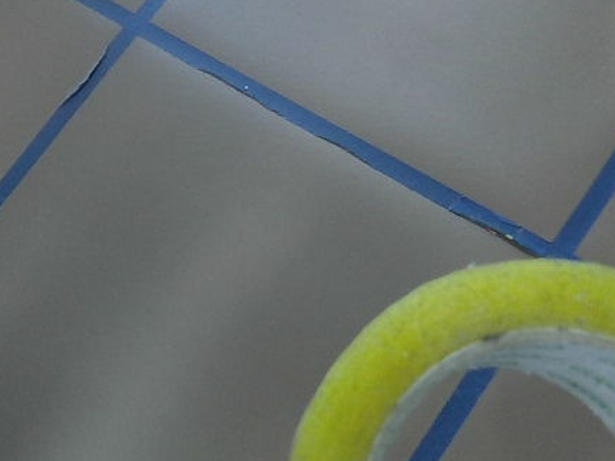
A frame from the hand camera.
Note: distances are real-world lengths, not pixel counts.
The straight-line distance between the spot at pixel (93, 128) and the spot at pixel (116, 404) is 14.2 cm.
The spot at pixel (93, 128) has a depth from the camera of 34.1 cm.
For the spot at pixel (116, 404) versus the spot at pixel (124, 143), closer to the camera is the spot at pixel (116, 404).
